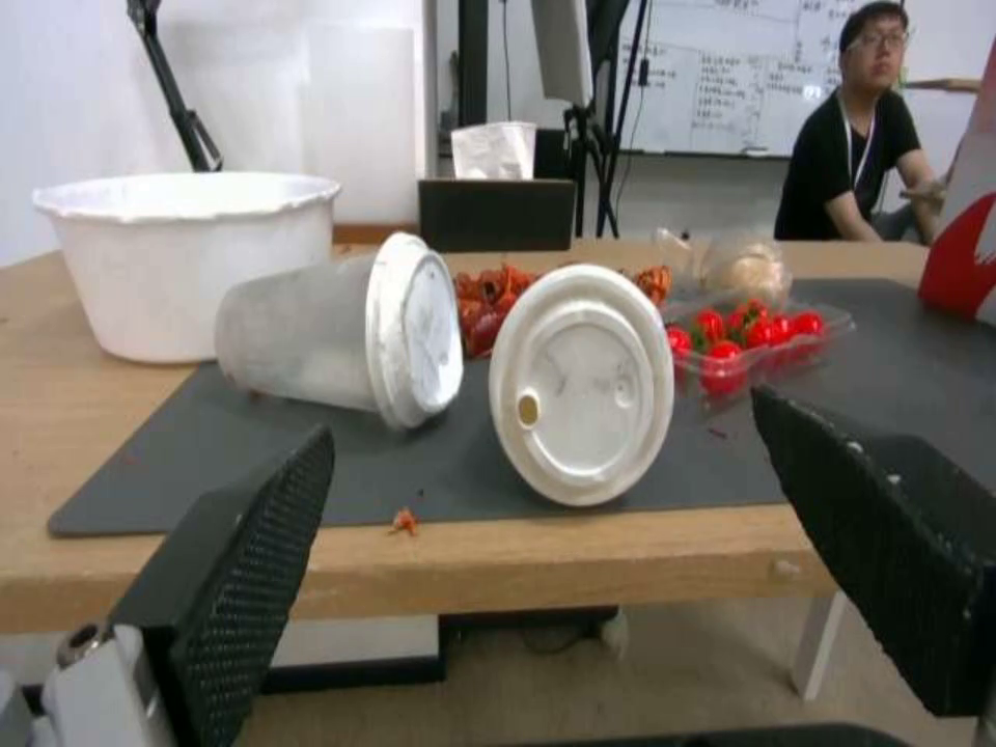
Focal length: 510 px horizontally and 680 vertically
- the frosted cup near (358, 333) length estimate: 15.4cm
